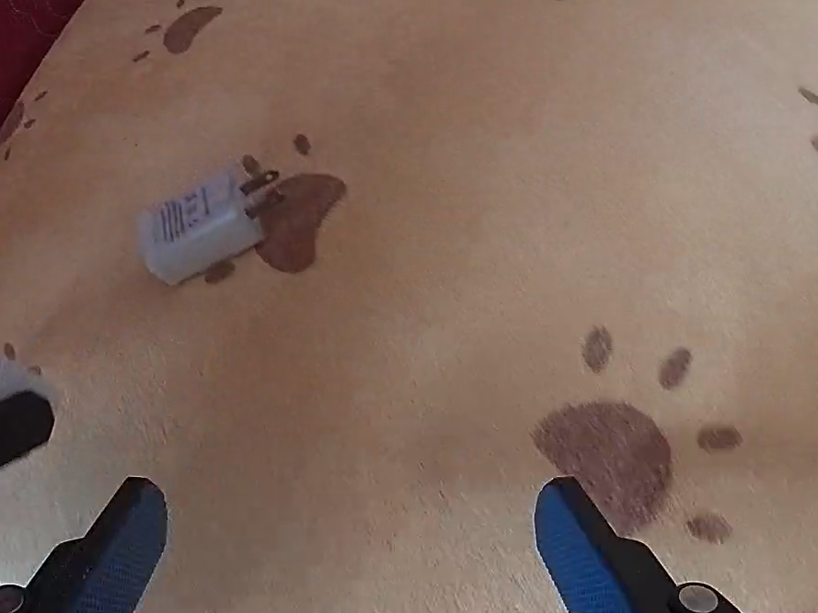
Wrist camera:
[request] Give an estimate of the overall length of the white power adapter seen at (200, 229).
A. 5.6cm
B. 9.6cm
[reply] A
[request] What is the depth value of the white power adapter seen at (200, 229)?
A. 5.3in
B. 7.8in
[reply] B
